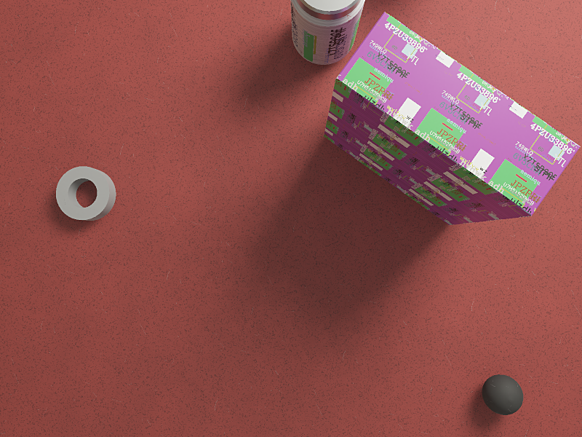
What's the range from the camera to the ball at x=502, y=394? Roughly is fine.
50 cm

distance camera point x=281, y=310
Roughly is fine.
54 cm

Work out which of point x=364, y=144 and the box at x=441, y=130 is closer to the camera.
The box at x=441, y=130

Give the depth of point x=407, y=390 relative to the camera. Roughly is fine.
54 cm

